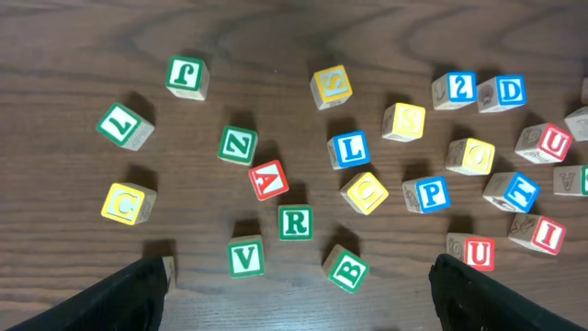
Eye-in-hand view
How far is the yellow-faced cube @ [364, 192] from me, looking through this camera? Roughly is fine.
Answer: 28 cm
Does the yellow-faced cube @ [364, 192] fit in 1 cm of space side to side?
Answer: no
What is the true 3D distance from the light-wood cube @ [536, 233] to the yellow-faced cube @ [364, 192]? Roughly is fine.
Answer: 18 cm
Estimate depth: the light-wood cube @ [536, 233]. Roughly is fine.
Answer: 29 cm
